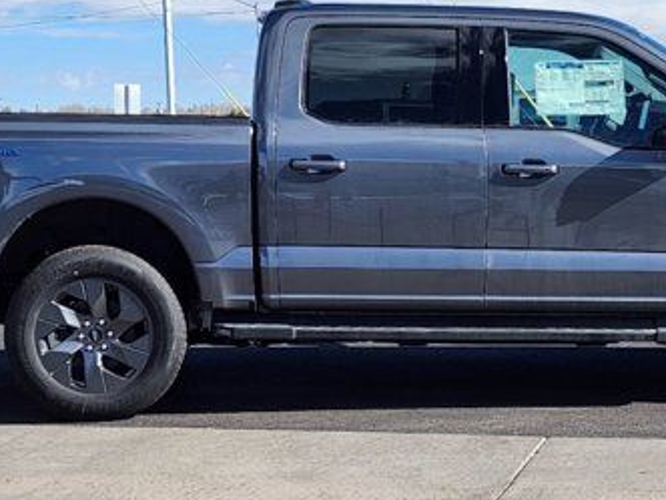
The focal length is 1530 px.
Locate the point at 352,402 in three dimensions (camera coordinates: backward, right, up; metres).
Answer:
(-8.49, 0.11, -0.85)

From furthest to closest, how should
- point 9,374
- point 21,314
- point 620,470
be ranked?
1. point 9,374
2. point 21,314
3. point 620,470

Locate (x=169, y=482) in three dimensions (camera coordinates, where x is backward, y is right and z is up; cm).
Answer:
(-676, -72, -102)

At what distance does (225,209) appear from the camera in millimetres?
7812

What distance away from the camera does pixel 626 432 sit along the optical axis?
7457 millimetres

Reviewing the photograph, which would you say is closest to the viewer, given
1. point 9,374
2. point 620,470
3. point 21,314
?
point 620,470

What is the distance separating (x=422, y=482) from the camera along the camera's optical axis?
6.62 metres

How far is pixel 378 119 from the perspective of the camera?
790cm

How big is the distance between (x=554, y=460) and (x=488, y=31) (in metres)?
2.36

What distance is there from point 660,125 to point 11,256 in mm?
3472

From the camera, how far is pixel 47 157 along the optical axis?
7.81 metres

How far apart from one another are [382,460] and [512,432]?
0.85m

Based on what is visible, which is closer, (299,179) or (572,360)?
(299,179)

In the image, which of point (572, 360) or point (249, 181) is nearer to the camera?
point (249, 181)

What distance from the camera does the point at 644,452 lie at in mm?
6975

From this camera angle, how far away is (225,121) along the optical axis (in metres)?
7.90

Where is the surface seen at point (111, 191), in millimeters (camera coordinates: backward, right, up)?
(-7776, -1109, 291)

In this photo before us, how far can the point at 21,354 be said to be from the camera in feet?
25.9

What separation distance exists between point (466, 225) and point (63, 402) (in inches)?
88.5

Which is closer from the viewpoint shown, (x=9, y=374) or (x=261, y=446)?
(x=261, y=446)

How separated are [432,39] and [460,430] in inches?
80.1

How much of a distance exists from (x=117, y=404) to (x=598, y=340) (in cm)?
249

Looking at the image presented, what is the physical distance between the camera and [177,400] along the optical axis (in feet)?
28.6
